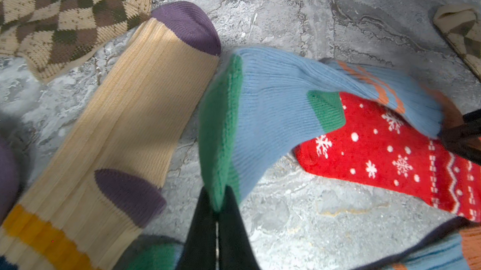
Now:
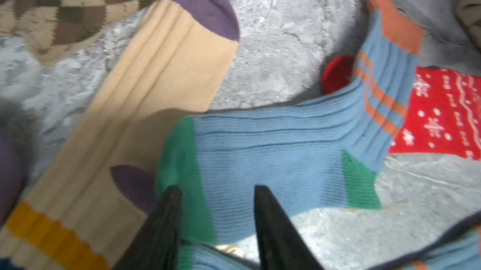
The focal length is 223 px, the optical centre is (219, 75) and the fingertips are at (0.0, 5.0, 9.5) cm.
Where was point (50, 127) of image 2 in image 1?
[46, 137]
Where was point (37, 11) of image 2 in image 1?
[36, 35]
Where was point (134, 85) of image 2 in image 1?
[121, 98]
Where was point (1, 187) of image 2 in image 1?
[1, 192]
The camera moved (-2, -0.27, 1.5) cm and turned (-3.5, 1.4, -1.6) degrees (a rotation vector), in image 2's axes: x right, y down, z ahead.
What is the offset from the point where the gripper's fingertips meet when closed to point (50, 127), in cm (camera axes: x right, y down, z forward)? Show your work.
Match in image 1: (46, 137)
Lens distortion: small
With the camera's turn undone = (46, 137) rotated by (3.5, -1.4, 1.6) degrees = (38, 119)
Parallax in x = 38 − 50 = -12 px
Pixels from centre = 38 − 219 = -181 px
Depth = (focal length × move right − pixels from centre × move ahead) / parallax = (223 × (-2) − (-181) × 1.5) / (-12) = (-446 − (-271.5)) / (-12) = -174.5 / (-12) = 14.5 cm
Right of the camera ≈ -11.0 cm
Down from the camera ≈ 3.2 cm
From the fingertips = (right, down, depth) − fingertips = (-11.0, 3.2, 14.5) − (0.0, 5.0, 9.5) = (-11.0, -1.8, 5.0) cm
Between the fingers? no
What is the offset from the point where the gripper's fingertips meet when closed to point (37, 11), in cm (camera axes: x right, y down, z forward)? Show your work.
Match in image 1: (36, 35)
Lens distortion: small
With the camera's turn undone = (36, 35) rotated by (3.5, -1.4, 1.6) degrees = (25, 14)
Parallax in x = 25 − 37 = -12 px
Pixels from centre = 25 − 219 = -194 px
Depth = (focal length × move right − pixels from centre × move ahead) / parallax = (223 × (-2) − (-194) × 1.5) / (-12) = (-446 − (-291)) / (-12) = -155 / (-12) = 12.9 cm
Right of the camera ≈ -10.5 cm
Down from the camera ≈ -3.4 cm
From the fingertips = (right, down, depth) − fingertips = (-10.5, -3.4, 12.9) − (0.0, 5.0, 9.5) = (-10.5, -8.4, 3.4) cm
Between the fingers? no
